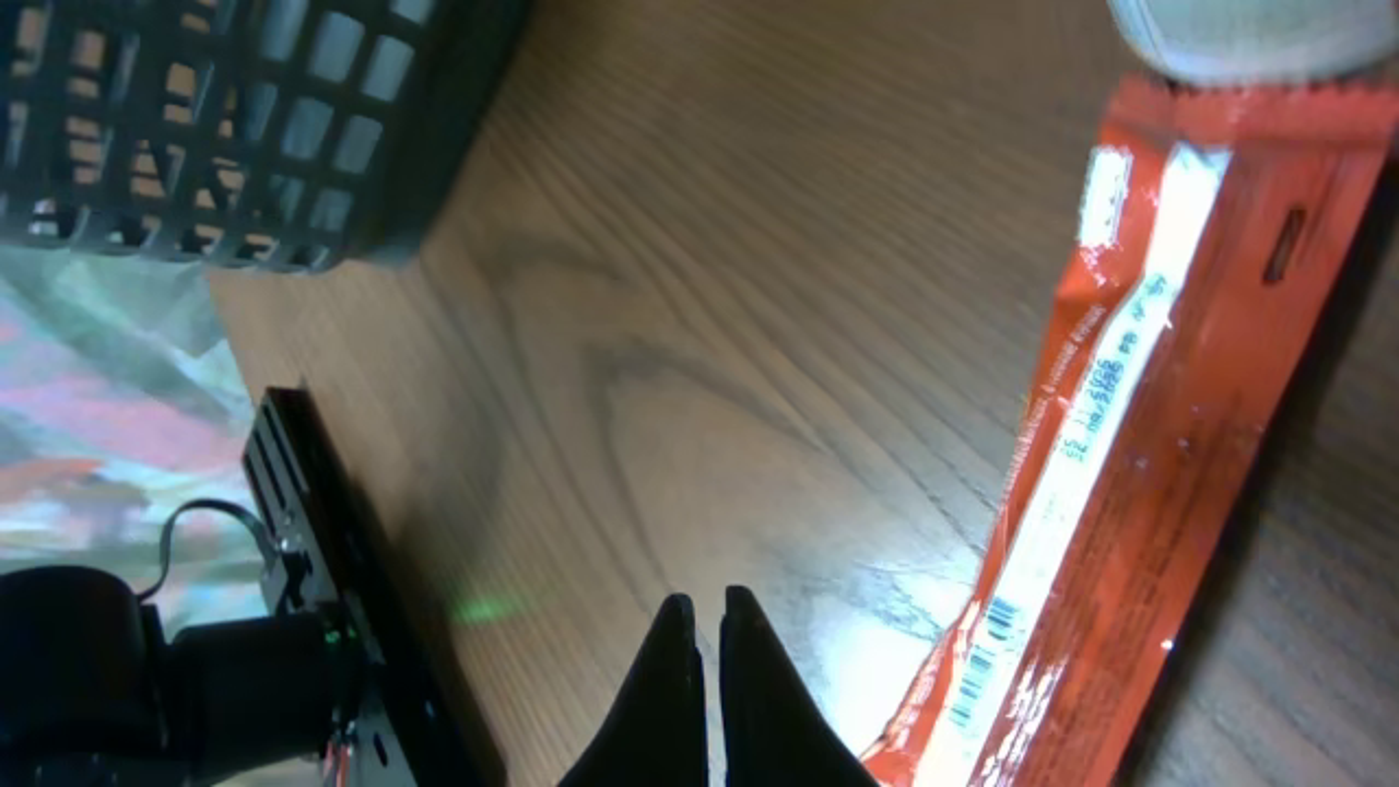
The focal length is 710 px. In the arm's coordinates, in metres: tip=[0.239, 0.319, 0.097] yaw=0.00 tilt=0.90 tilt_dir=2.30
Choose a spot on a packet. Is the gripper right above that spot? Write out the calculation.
Packet: at (1137, 416)
Going straight down, the gripper lands at: (971, 598)
Gap right in the picture ≈ 0.042 m
Gap up in the picture ≈ 0.039 m
Picture right, in the arm's axes = (cos(yaw), sin(yaw)) = (cos(0.00), sin(0.00)) = (1.000, 0.000)
Picture up, in the arm's axes = (-sin(yaw), cos(yaw)) = (0.000, 1.000)
Move = gap right · picture right + gap up · picture up = 0.042 · (1.000, 0.000) + 0.039 · (0.000, 1.000) = (0.042, 0.039) m
Goal = tip + move = (0.239, 0.319) + (0.042, 0.039) = (0.281, 0.358) m
Distance to move = √(0.042² + 0.039²) = 0.057 m
Lined up (within 0.02 m)? 0.057 ≥ 0.02, so no
